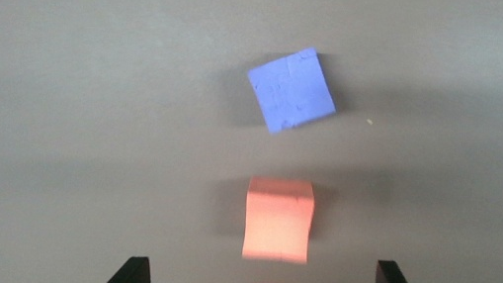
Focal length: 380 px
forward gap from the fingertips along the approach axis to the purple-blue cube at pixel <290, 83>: 17 cm
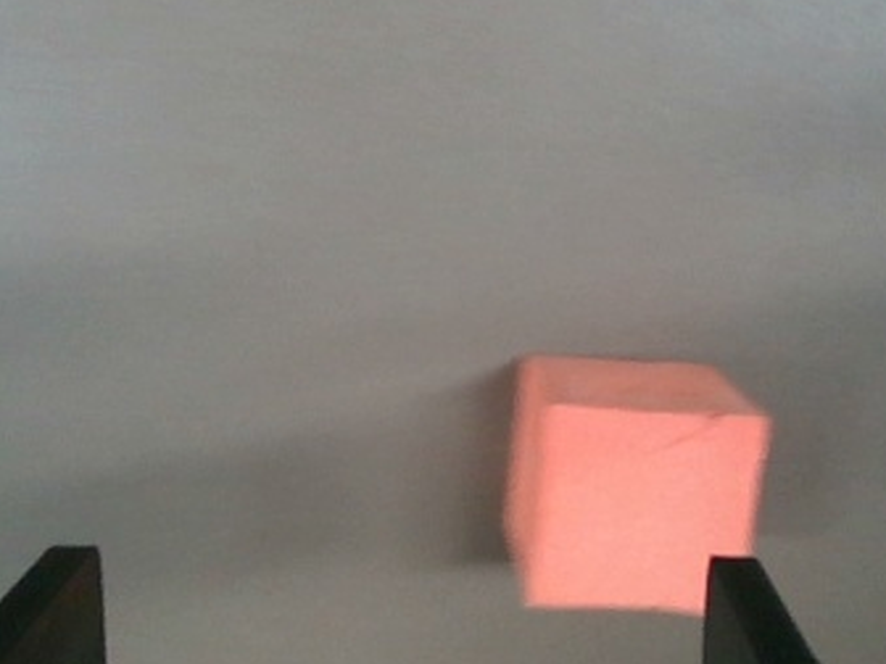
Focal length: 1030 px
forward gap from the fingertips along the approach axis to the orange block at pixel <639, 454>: 12 cm
